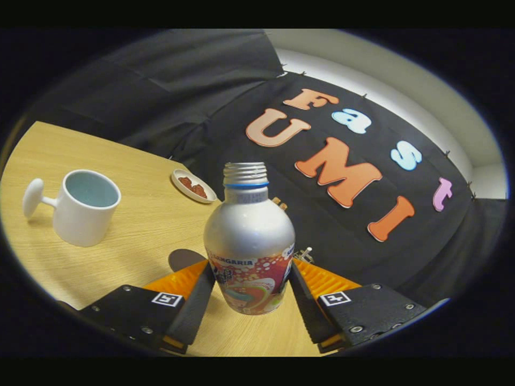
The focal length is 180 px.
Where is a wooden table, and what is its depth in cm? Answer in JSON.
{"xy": [140, 236], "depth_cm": 24.5}
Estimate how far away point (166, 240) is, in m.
0.287
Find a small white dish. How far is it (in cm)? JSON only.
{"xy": [193, 186], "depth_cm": 61.3}
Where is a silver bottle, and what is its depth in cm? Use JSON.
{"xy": [249, 236], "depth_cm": 10.1}
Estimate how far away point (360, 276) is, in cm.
59.8
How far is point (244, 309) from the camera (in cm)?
12.8
